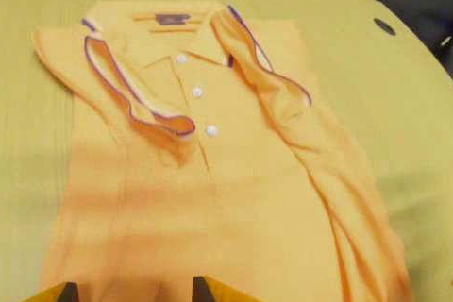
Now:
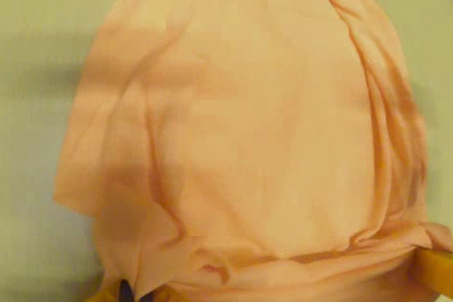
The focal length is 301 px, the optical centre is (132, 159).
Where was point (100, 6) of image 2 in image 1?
[33, 230]
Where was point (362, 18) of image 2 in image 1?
[324, 150]
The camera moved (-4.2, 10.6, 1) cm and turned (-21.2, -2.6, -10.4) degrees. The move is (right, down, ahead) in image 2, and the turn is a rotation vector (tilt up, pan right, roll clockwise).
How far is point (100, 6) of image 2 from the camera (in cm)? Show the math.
In image 1: (33, 230)
Lens distortion: too large to triangulate
Estimated depth ≈ 21.4 cm
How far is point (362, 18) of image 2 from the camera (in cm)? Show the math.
In image 1: (324, 150)
Lens distortion: too large to triangulate
Estimated depth ≈ 21.4 cm
